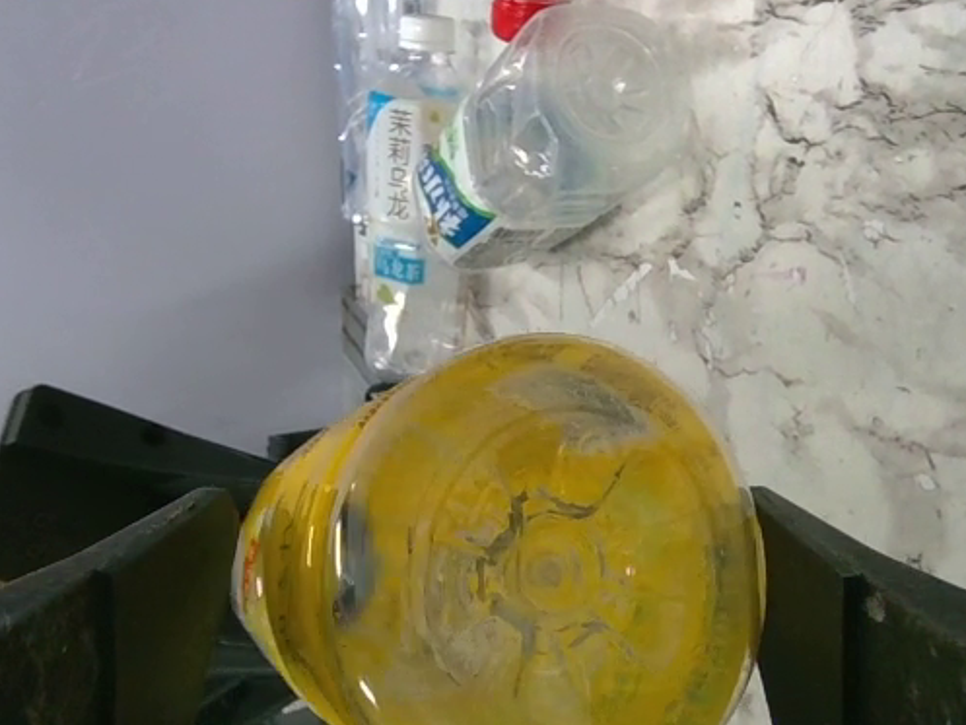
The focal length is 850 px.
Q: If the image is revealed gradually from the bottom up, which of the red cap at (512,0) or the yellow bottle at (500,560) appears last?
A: the red cap
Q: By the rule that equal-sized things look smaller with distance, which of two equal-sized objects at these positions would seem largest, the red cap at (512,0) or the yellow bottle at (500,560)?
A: the yellow bottle
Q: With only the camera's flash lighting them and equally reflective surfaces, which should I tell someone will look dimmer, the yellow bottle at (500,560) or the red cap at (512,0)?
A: the red cap
